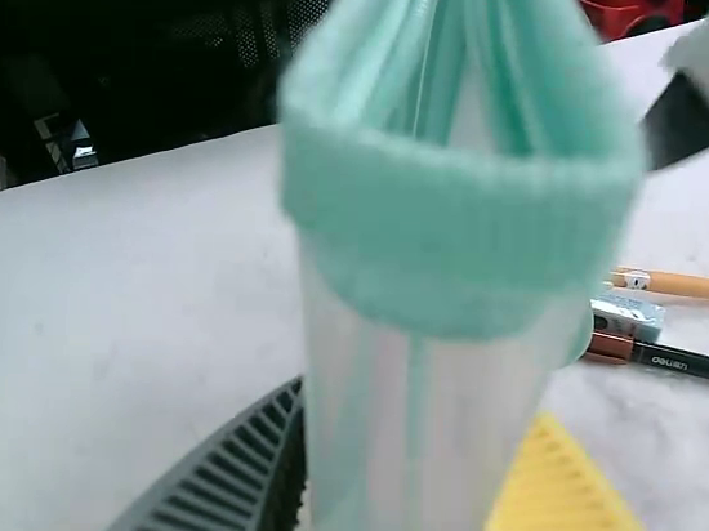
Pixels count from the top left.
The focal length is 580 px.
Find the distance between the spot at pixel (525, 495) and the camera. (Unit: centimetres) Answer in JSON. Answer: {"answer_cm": 9.2}
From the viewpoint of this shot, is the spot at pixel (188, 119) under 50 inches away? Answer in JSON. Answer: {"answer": true}
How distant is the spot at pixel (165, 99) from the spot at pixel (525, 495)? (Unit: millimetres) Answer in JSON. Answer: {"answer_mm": 571}
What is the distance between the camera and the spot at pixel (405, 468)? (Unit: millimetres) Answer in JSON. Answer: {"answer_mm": 104}
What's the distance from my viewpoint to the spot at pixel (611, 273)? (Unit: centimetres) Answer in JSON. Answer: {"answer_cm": 31.2}
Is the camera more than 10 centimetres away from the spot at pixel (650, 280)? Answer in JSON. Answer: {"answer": true}
